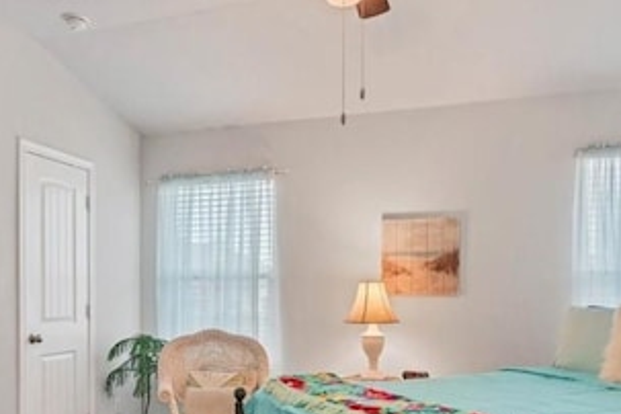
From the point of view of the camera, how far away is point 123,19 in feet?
12.1

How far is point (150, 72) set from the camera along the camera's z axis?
14.0ft

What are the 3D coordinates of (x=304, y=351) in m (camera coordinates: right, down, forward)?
(-0.05, 1.07, 4.54)

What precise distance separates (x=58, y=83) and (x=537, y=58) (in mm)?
2995

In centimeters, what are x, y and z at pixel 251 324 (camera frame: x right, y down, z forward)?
(-45, 89, 461)

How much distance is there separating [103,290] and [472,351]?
2.63m

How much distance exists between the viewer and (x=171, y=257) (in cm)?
483

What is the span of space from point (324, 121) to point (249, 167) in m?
0.65

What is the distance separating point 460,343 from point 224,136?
2306 millimetres

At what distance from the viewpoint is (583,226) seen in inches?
164

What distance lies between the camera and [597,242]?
4.12 m

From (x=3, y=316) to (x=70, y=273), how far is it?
664 millimetres

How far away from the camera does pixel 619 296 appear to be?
402cm

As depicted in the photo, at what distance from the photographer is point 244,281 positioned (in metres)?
4.66

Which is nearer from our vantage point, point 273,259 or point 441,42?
point 441,42

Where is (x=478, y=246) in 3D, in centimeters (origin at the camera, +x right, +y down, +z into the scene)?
(112, 29, 433)

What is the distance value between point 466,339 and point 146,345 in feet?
7.35

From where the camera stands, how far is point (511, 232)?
14.1 feet

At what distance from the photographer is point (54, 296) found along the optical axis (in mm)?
3906
